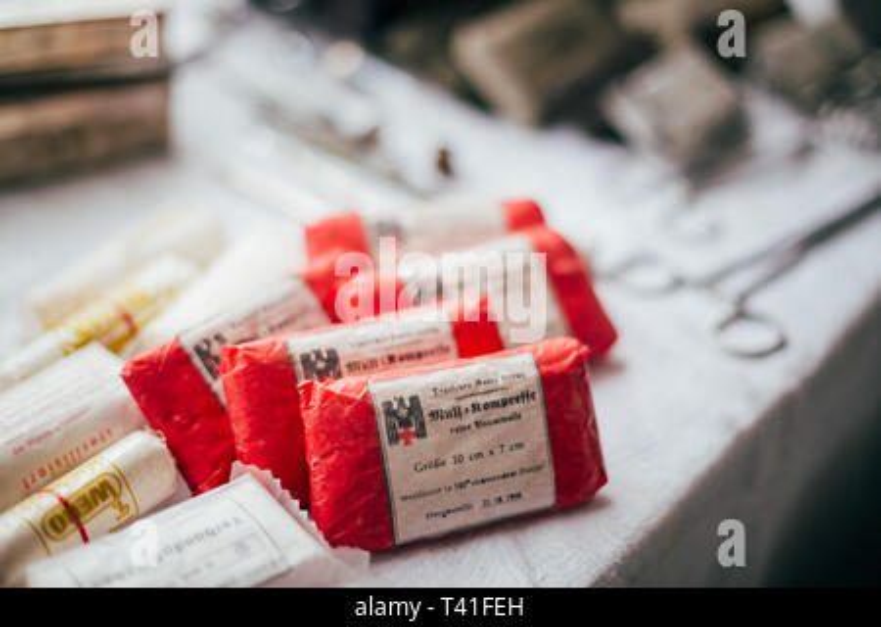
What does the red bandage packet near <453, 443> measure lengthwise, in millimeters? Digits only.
98
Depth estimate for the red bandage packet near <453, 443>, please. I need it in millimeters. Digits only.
378
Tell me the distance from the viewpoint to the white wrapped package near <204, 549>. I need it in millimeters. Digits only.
351
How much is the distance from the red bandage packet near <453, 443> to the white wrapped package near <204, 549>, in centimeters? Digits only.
8.9
